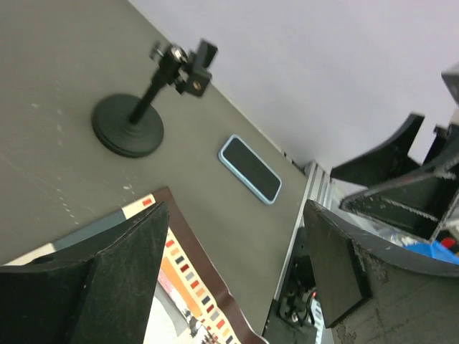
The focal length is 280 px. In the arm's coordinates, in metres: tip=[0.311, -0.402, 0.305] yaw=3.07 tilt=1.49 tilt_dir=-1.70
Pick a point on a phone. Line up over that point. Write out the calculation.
Phone: pixel (237, 155)
Going straight down, the gripper lands at: (105, 292)
Error right in the image ~ 0.182 m
Error up in the image ~ 0.279 m
Image right, in the arm's axes = (cos(yaw), sin(yaw)) = (cos(3.07), sin(3.07)) = (-0.997, 0.072)
Image up, in the arm's axes = (-sin(yaw), cos(yaw)) = (-0.072, -0.997)
Move = error right * image right + error up * image up = 0.182 * (-0.997, 0.072) + 0.279 * (-0.072, -0.997) = (-0.202, -0.265) m
New position = tip + move = (0.311, -0.402) + (-0.202, -0.265) = (0.109, -0.667) m
Distance to move = sqrt((-0.202)**2 + (-0.265)**2) = 0.333 m
Already lined up (within 0.02 m)? 0.333 >= 0.02, so no
